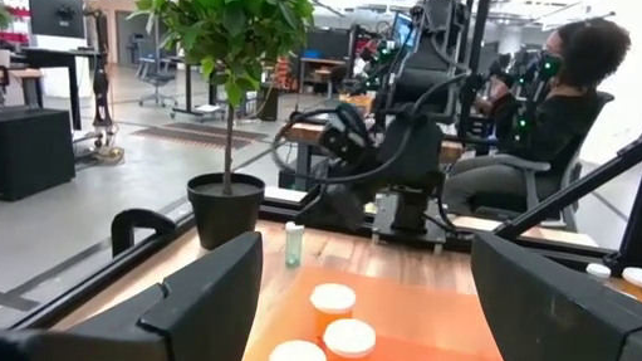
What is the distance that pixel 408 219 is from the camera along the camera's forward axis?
72.1 cm

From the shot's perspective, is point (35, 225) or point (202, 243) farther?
point (35, 225)

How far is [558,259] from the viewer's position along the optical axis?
67.0cm

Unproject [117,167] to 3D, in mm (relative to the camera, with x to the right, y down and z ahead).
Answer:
(-1938, -120, 3946)

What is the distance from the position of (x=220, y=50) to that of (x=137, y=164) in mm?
3938

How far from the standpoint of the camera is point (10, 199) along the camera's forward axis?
3.00 metres

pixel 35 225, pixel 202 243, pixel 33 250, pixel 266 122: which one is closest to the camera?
pixel 202 243

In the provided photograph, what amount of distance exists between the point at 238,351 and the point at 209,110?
6185 millimetres

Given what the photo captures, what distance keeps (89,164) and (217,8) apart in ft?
13.33

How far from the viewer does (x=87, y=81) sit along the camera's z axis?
15.103 feet

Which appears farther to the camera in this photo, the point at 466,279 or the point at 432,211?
the point at 432,211

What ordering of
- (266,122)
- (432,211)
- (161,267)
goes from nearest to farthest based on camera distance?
(161,267) → (432,211) → (266,122)

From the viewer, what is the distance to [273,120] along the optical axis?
5.68 m

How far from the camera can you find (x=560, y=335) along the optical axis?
69mm

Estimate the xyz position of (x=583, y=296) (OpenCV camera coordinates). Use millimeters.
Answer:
(46, 20, 68)

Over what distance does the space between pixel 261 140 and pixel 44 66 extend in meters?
2.18

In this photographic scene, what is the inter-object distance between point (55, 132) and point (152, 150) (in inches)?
53.52

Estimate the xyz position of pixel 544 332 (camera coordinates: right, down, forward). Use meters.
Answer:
(0.042, 0.028, 0.074)

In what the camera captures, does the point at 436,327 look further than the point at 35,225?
No

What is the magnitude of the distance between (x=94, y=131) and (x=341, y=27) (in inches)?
115.87

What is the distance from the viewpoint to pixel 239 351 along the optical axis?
89mm

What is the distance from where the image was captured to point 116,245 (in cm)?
66.0

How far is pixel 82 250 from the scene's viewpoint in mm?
2410
